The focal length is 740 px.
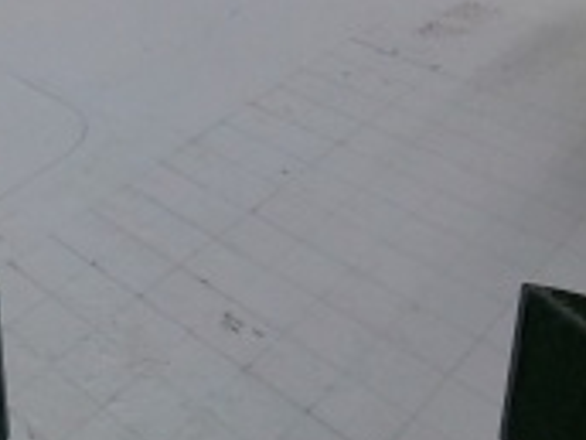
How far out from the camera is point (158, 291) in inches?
9.84

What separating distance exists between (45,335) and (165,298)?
0.042 meters

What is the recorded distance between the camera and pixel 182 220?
0.279m

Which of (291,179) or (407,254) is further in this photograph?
(291,179)

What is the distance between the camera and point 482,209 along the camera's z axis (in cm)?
29.6

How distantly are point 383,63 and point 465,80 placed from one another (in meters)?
0.039

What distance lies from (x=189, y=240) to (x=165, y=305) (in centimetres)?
3.3

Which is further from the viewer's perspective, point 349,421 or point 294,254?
point 294,254

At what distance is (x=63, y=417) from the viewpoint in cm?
20.8

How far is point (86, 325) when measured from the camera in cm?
23.6

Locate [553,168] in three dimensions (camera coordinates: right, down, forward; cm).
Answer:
(10.3, -2.0, 31.9)

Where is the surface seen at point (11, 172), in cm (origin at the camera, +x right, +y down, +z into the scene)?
(-11.6, -2.0, 29.4)

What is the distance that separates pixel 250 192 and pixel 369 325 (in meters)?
0.078

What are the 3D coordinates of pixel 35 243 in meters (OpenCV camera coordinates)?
(-0.095, 0.008, 0.263)

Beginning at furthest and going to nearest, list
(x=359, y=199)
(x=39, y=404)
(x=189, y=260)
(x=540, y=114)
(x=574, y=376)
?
(x=540, y=114) > (x=359, y=199) > (x=189, y=260) > (x=39, y=404) > (x=574, y=376)

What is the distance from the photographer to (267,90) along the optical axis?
0.353 m

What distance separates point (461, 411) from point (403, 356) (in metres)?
0.025

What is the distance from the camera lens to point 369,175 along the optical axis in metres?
0.308

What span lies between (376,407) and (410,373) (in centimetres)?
1.8

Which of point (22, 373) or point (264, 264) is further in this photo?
point (264, 264)

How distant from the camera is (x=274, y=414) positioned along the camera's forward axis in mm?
216

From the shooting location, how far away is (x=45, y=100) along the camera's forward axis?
336mm

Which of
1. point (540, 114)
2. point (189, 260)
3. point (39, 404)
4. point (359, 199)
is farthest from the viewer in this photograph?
point (540, 114)
